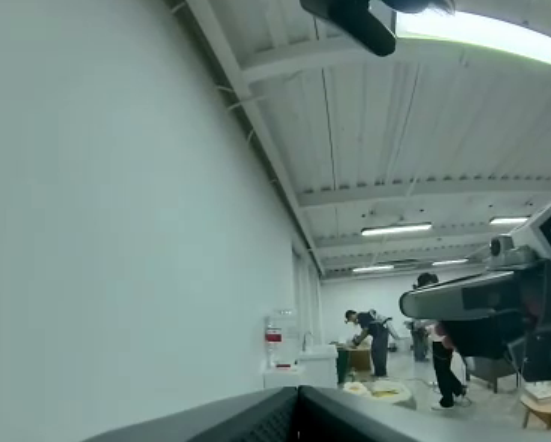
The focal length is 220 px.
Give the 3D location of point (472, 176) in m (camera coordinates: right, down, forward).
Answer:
(2.698, -0.771, 2.562)

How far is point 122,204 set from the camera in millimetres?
637

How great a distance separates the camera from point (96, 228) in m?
0.540

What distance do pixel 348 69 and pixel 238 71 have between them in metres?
0.862

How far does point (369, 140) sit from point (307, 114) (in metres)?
0.743

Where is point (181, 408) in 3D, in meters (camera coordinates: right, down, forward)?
(-0.373, 0.672, 0.634)

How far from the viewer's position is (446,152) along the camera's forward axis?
230.4 centimetres

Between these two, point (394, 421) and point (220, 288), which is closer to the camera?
point (394, 421)

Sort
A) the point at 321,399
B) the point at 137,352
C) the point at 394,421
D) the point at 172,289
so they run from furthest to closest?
the point at 172,289 → the point at 137,352 → the point at 321,399 → the point at 394,421

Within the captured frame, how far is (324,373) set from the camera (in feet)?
7.690

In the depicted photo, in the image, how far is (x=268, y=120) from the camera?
7.369 feet

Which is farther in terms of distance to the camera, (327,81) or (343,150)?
(343,150)

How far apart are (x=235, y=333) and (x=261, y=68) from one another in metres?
1.776

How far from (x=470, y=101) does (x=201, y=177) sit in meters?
2.426

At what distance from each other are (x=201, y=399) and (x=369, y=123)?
2.572 metres

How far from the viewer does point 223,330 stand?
3.434ft

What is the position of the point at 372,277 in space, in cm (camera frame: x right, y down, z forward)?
(189.1, 106.7, 407.2)

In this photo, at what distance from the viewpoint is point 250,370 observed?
1233 millimetres

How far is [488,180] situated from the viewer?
256.6cm

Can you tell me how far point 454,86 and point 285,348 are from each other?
2.702 m

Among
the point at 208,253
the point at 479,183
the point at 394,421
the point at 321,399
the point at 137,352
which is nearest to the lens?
the point at 394,421

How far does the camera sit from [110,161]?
2.011 feet
